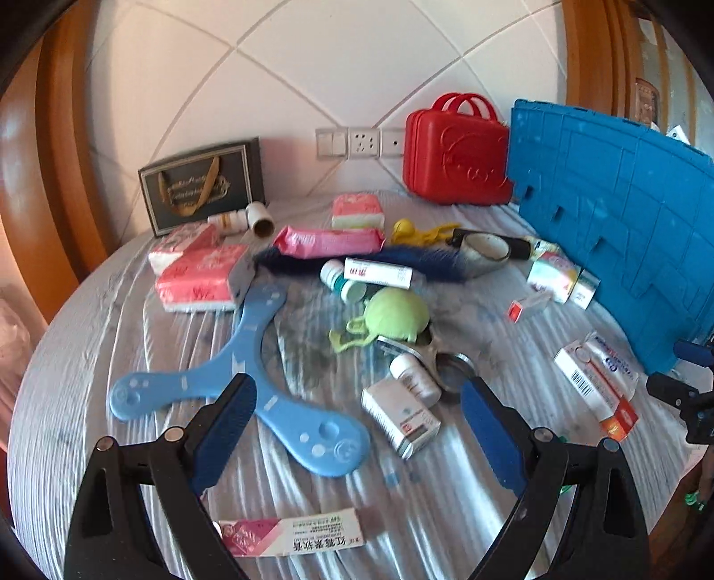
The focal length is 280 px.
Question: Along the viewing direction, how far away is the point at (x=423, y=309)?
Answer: Approximately 279 millimeters.

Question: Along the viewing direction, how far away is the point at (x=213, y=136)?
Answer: Approximately 519 millimeters.

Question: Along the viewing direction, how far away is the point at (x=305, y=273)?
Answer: Approximately 391 millimeters.

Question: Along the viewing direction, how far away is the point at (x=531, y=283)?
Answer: Approximately 362 millimeters.

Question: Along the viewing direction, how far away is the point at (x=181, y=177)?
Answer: Approximately 460 millimeters.

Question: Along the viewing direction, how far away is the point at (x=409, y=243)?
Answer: Approximately 421 millimeters.

